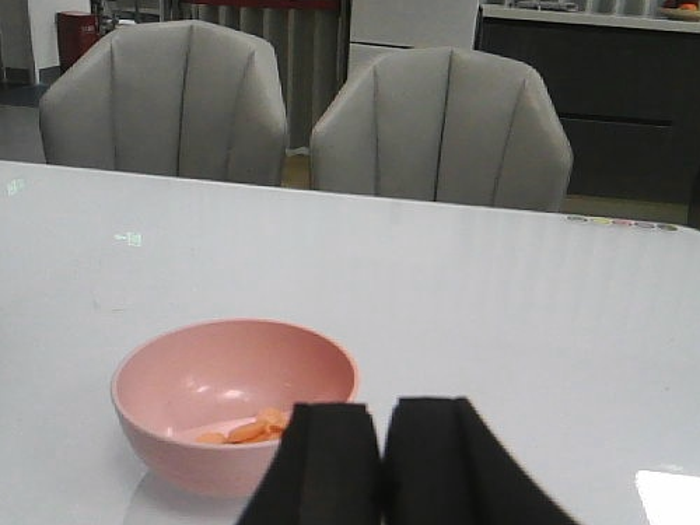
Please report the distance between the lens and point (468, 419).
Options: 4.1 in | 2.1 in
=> 4.1 in
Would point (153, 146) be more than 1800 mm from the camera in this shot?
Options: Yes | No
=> No
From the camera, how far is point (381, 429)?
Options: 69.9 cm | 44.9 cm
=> 44.9 cm
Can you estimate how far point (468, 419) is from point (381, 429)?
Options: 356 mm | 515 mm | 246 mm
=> 356 mm
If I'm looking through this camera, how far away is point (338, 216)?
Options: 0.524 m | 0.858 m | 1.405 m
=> 0.858 m
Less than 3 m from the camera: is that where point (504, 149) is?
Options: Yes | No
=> Yes
